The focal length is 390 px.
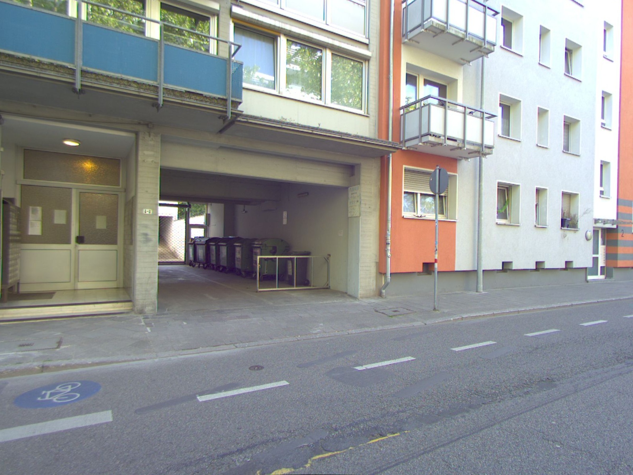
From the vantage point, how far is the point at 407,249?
35.1ft

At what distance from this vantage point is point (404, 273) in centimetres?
1088

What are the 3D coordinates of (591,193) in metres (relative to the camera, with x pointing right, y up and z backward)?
(11.18, 1.72, -15.83)

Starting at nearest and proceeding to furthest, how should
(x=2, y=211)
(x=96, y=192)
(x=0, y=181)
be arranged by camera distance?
1. (x=2, y=211)
2. (x=0, y=181)
3. (x=96, y=192)

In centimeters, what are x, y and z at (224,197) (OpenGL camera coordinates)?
(-379, 157, -1610)

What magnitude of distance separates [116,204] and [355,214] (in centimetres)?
591

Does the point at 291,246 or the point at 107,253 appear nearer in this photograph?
the point at 107,253

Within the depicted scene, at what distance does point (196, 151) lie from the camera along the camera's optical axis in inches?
335

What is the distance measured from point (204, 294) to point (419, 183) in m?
6.62

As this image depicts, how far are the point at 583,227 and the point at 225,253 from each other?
14.4 m

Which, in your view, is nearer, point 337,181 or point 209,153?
point 209,153

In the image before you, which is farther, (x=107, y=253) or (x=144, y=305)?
(x=107, y=253)

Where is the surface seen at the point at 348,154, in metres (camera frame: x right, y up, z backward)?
(0.81, 2.01, -9.91)

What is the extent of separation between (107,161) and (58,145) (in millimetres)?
1008

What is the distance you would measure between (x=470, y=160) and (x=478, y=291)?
12.6ft

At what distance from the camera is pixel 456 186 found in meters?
11.7

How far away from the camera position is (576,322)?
7745 millimetres

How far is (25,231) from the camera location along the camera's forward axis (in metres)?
8.55

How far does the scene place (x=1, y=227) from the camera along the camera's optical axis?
23.2 ft

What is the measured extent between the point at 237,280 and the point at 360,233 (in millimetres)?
4621

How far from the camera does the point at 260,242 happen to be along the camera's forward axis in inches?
516

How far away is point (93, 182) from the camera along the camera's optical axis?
921cm

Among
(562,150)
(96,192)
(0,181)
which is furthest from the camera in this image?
(562,150)
